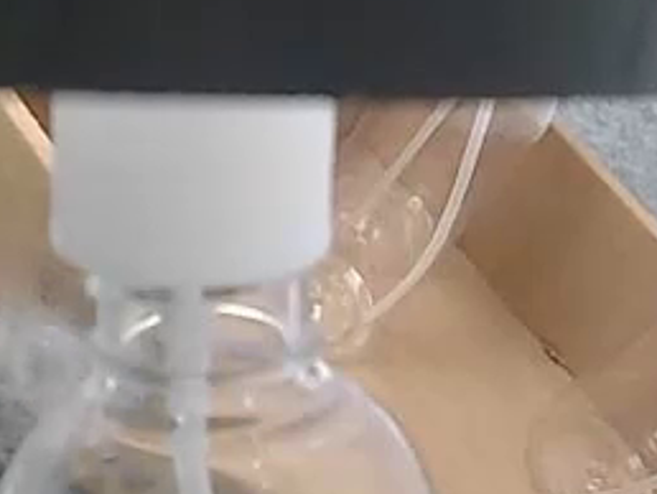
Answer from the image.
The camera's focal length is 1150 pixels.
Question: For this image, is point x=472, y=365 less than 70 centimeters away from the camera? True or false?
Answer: true

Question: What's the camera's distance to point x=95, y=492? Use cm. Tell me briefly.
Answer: Point x=95, y=492 sits about 9.7 centimeters away.

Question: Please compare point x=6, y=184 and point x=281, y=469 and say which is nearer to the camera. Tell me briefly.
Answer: Looks like point x=281, y=469.

